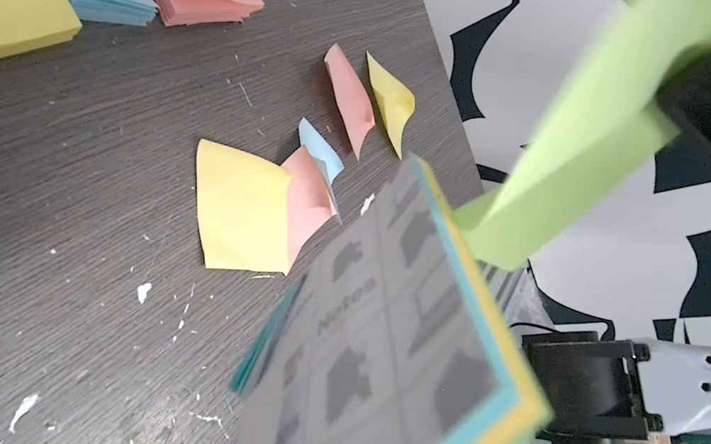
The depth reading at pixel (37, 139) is 19.5 centimetres.
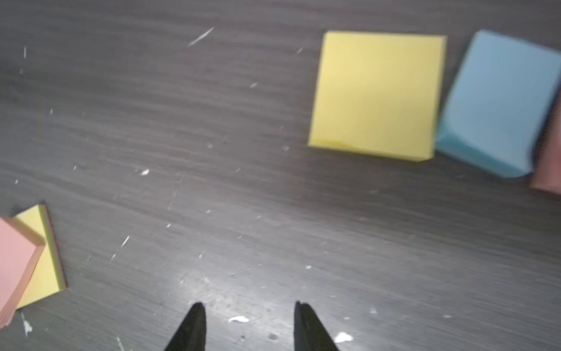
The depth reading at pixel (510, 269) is 17.9 centimetres.
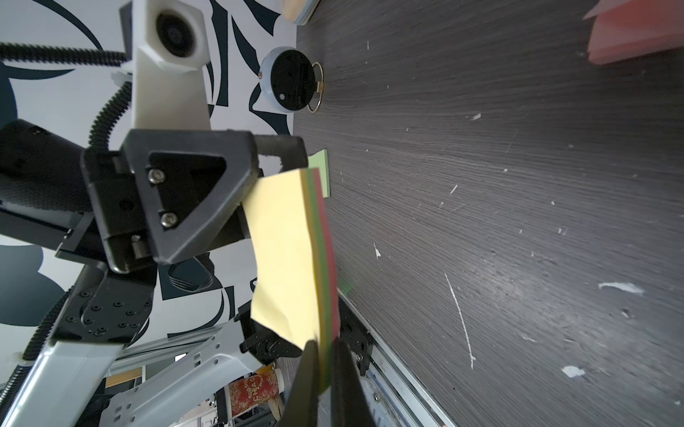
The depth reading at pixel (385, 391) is 32.0 centimetres.
